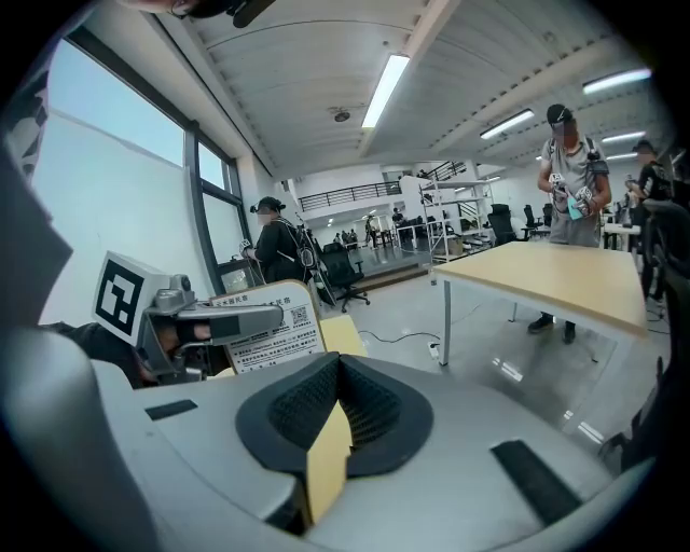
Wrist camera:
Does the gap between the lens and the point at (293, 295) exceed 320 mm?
no
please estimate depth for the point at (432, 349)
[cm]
119.1
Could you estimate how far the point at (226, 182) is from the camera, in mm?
1769
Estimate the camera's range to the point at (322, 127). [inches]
79.1
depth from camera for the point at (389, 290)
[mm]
2677
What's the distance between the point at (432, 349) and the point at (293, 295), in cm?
143.4
